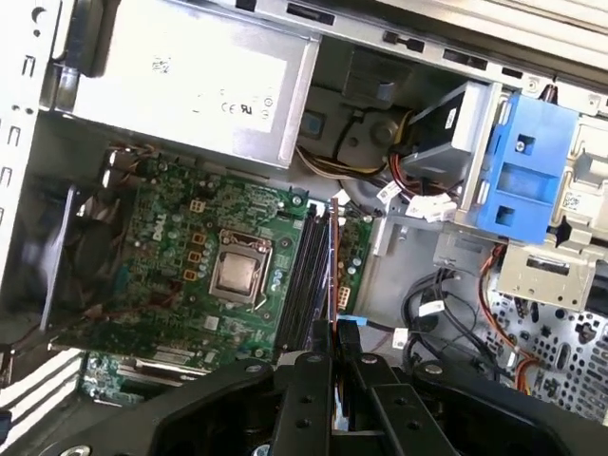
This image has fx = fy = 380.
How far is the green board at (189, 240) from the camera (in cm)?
33.9
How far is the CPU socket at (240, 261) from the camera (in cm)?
36.9
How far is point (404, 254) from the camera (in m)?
0.395
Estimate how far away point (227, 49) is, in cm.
21.6
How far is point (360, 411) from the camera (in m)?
0.106
